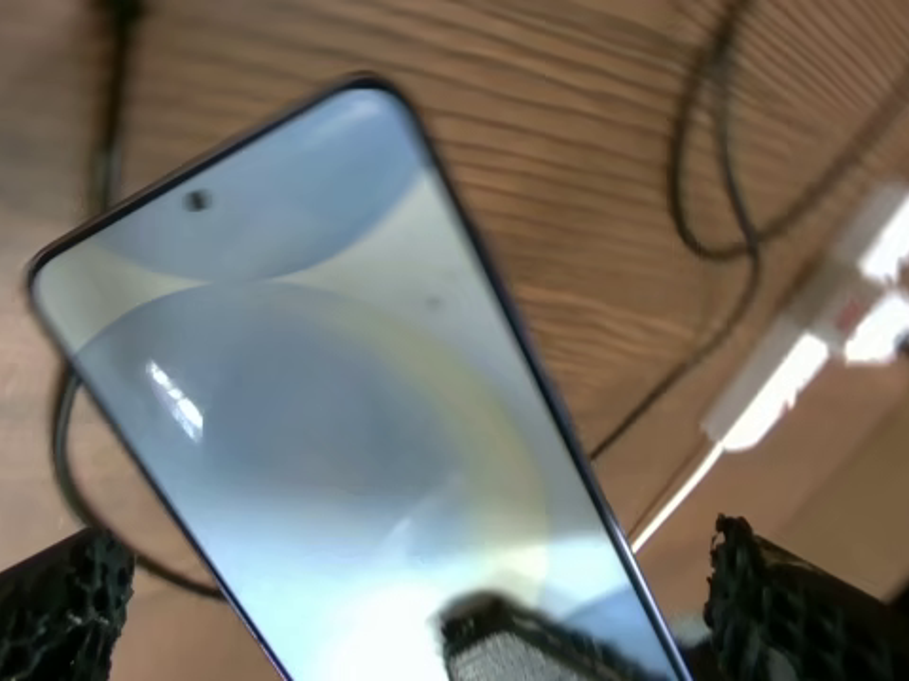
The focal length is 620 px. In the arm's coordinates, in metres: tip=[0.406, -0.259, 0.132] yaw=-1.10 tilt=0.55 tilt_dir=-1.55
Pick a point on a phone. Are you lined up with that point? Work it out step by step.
Phone: at (275, 309)
Where the gripper would land: (371, 478)
Error right in the picture ≈ -0.007 m
Error up in the picture ≈ 0.027 m
Picture right, in the arm's axes = (cos(yaw), sin(yaw)) = (cos(-1.10), sin(-1.10)) = (0.454, -0.891)
Picture up, in the arm's axes = (-sin(yaw), cos(yaw)) = (0.891, 0.454)
Move = error right × picture right + error up × picture up = -0.007 × (0.454, -0.891) + 0.027 × (0.891, 0.454) = (0.021, 0.018) m
Target = tip + move = (0.406, -0.259) + (0.021, 0.018) = (0.427, -0.241) m
Distance to move = √(0.021² + 0.018²) = 0.028 m
Lined up (within 0.02 m)? 0.028 ≥ 0.02, so no
